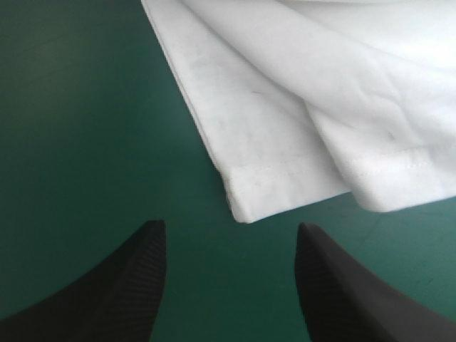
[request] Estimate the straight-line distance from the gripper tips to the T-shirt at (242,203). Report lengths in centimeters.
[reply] About 5.4 cm from the T-shirt at (242,203).
